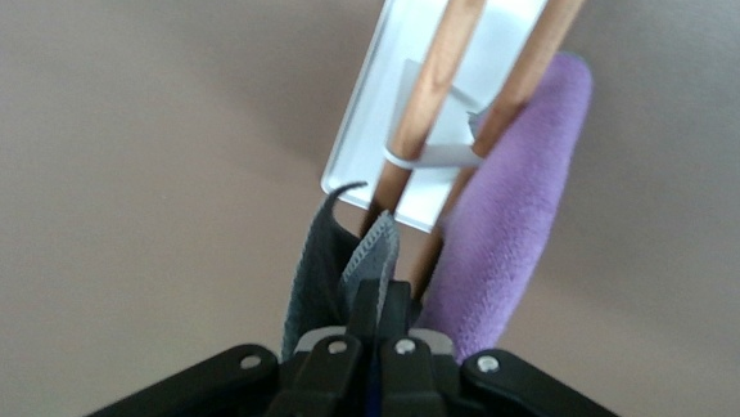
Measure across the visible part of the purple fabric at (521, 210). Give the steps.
Real size ≈ 3.8 cm
Endpoints: (467, 186), (552, 224)
Apparent size = √((552 - 467)² + (224 - 186)²) = 93 px
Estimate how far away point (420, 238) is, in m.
0.401
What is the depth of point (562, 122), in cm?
21.8
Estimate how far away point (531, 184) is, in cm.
19.0
